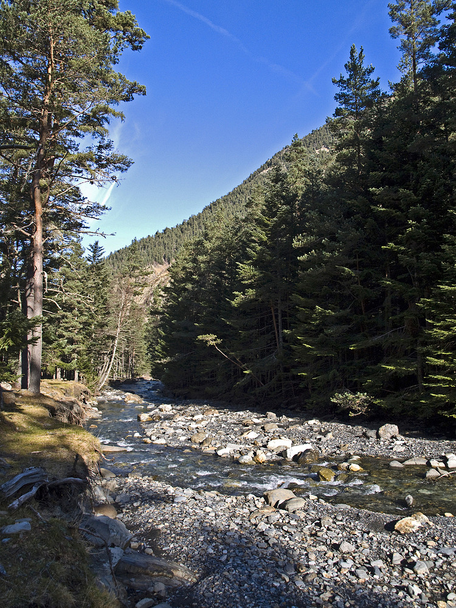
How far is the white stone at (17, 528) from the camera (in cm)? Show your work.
Opposite edges: (0, 532), (30, 524)
True span ≈ 37.5 cm
Span in the image = √((30 − 0)² + (532 − 524)²) = 31 px
Focal length ≈ 360 px
Distance = focal length × true span / span in the image = 360 × 37.5 / 31 = 435.5 cm
